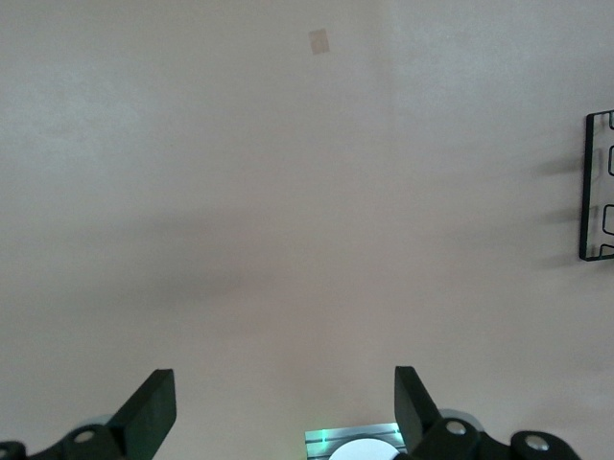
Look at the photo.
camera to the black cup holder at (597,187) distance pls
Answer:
The depth is 0.559 meters.
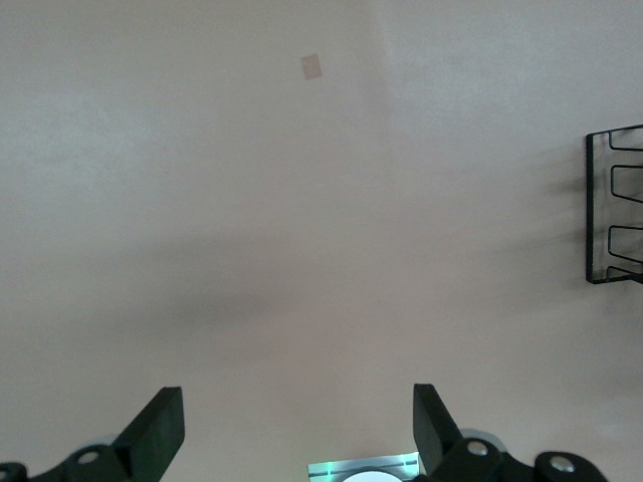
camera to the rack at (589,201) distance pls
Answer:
The depth is 0.568 meters.
